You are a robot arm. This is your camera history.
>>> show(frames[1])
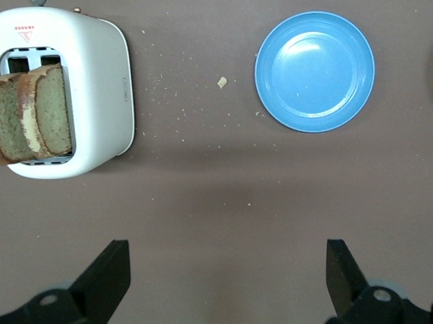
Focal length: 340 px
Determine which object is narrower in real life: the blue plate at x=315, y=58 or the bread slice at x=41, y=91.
The bread slice.

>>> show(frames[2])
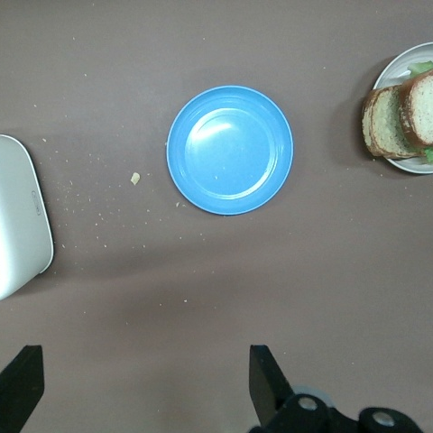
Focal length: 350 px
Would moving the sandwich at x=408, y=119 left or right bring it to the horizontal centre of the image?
Left.

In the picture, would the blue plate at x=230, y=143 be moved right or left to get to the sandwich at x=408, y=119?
Right.

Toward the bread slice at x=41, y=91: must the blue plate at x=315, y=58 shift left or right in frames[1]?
Left.

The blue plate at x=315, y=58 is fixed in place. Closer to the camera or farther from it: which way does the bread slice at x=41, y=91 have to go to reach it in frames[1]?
Farther.

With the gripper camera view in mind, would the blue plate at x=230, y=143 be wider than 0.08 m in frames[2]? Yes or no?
Yes.

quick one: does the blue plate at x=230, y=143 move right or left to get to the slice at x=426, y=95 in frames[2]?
Right.

